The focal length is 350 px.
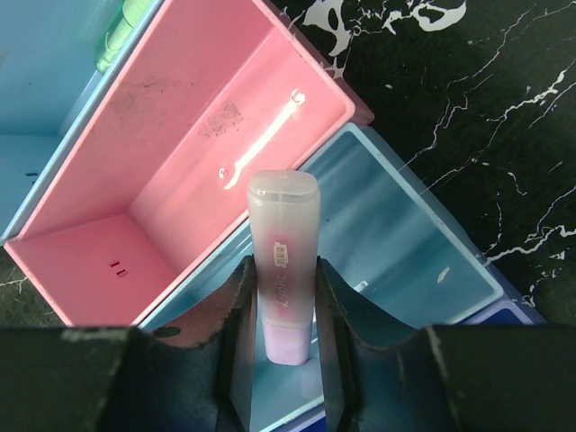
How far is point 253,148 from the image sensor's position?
19.5 centimetres

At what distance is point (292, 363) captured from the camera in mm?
164

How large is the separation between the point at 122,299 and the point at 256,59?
14.9cm

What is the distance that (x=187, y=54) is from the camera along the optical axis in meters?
0.151

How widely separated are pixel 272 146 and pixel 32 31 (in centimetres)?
13.2

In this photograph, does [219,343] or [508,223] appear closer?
[219,343]

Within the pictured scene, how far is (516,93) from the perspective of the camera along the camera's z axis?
0.157m

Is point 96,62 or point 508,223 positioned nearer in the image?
point 508,223

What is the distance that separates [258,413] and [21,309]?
10.22 inches

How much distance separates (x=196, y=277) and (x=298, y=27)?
5.26 inches

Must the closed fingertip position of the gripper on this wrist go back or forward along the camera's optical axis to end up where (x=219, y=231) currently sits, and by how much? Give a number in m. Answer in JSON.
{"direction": "forward", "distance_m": 0.065}

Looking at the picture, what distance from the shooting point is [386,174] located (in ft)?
0.584

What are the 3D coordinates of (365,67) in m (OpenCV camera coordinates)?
(0.037, -0.075, 0.174)

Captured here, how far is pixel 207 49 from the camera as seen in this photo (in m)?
0.158

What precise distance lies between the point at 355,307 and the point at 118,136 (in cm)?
13.8

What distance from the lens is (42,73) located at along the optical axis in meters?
0.196

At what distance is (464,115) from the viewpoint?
0.165 metres

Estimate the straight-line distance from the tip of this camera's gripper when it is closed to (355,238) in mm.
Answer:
56

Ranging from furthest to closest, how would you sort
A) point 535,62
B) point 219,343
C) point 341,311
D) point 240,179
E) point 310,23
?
1. point 240,179
2. point 310,23
3. point 535,62
4. point 341,311
5. point 219,343

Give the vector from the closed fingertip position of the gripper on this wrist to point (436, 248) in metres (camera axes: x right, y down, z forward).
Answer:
(0.075, -0.005, 0.030)

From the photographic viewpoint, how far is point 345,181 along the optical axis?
185 mm

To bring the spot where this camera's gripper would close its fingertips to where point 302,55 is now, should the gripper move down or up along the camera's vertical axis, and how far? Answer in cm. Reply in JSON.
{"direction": "up", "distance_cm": 7.1}

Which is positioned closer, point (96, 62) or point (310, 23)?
point (310, 23)

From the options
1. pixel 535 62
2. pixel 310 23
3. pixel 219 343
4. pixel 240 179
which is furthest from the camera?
pixel 240 179

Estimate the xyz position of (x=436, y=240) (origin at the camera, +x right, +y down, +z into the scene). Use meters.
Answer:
(0.073, 0.011, 0.178)

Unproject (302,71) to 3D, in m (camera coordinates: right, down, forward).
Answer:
(0.006, -0.075, 0.177)

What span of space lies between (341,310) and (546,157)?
13.6 cm
